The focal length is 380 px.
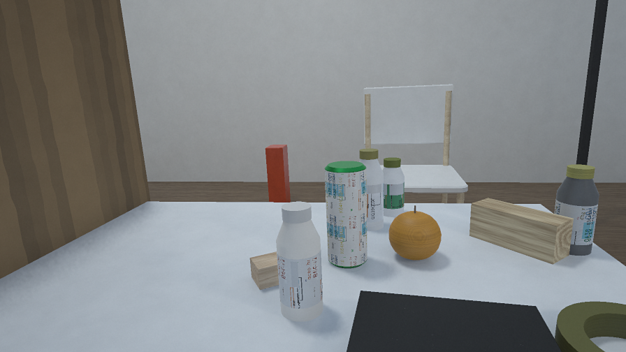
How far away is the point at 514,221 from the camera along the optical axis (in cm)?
51.1

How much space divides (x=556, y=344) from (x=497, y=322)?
0.045 m

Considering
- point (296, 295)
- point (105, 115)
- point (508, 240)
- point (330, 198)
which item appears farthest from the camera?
point (105, 115)

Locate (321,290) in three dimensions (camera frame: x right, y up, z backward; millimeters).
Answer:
(8, -119, -392)

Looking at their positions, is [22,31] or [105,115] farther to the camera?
[105,115]

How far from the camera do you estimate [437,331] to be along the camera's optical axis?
0.325 metres

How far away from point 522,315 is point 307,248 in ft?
0.673

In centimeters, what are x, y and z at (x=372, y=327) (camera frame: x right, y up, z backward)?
(5.2, -13.4, -33.4)

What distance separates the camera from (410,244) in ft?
1.567

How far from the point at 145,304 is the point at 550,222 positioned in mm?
501

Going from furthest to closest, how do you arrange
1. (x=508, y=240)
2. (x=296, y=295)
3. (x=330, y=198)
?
(x=508, y=240) → (x=330, y=198) → (x=296, y=295)

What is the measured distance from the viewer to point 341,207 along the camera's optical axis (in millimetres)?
468

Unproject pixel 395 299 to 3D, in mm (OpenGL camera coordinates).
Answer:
(82, -123, -375)

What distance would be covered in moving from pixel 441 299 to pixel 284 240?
0.166 meters

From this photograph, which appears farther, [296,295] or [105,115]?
[105,115]

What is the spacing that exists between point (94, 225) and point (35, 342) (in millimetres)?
336

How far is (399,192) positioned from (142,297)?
430mm

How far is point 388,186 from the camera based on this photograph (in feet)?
2.163

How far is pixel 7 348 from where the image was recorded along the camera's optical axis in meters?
0.363

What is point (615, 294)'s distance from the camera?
408 millimetres

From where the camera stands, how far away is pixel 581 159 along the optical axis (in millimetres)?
2044

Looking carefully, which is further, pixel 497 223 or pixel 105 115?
pixel 105 115

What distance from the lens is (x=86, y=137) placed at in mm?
659
